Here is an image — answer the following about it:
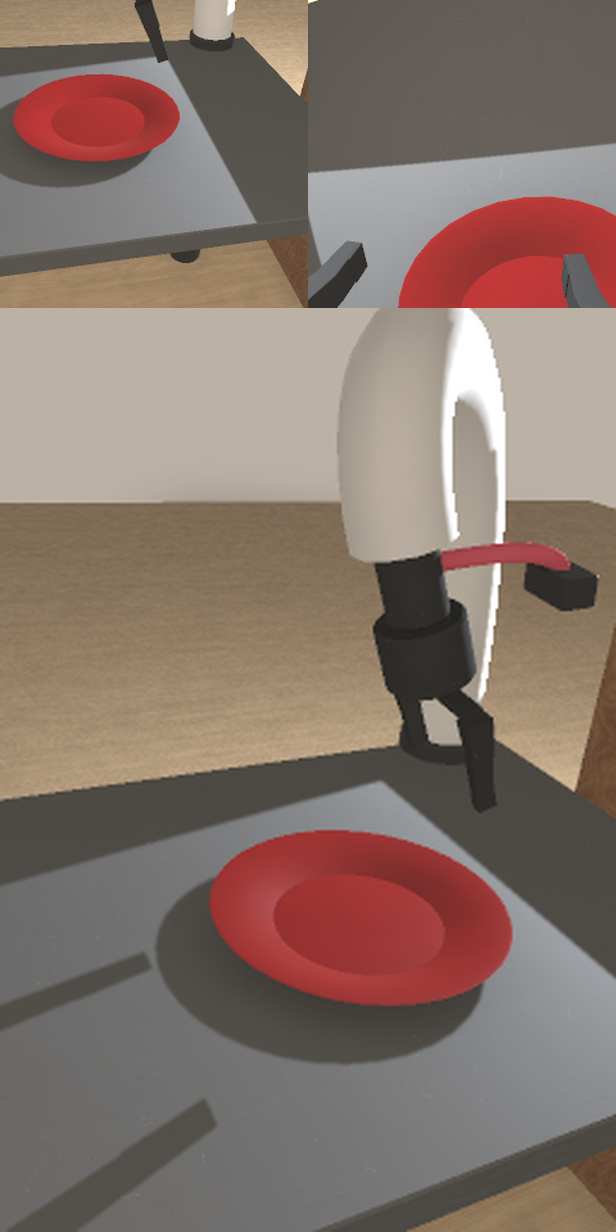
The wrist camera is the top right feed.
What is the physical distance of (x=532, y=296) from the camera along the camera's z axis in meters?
0.234

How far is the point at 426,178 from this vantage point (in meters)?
0.259

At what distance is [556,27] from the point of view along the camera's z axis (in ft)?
0.808

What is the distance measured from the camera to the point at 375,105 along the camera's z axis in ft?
0.891

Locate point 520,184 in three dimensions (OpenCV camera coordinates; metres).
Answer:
(0.046, 0.024, 0.245)

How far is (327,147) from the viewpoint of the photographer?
27.9cm

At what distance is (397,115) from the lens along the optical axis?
0.267m

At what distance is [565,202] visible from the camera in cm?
22.0

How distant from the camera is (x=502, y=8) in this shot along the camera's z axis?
25.6 cm

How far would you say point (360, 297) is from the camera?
26.5 cm
